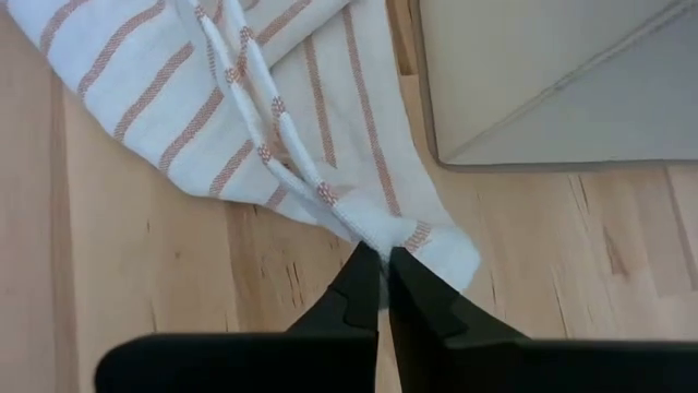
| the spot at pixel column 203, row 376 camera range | 35 mm |
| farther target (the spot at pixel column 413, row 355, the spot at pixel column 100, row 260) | the spot at pixel column 100, row 260 |
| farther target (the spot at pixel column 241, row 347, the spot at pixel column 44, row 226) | the spot at pixel column 44, row 226 |
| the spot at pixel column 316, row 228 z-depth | 227 mm |
